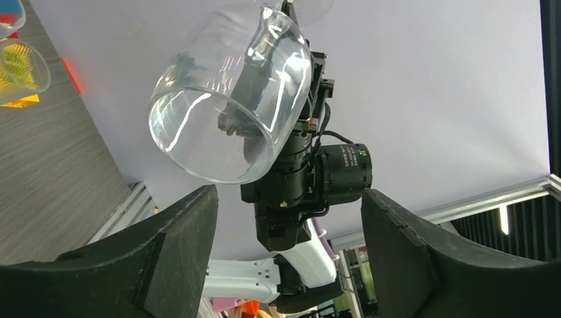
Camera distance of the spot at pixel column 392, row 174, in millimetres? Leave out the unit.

789

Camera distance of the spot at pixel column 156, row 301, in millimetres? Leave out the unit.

86

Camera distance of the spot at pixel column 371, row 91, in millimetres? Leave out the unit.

714

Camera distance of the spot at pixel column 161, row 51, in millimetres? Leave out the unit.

687

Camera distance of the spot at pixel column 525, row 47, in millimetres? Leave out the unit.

675

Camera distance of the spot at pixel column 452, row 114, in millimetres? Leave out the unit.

732

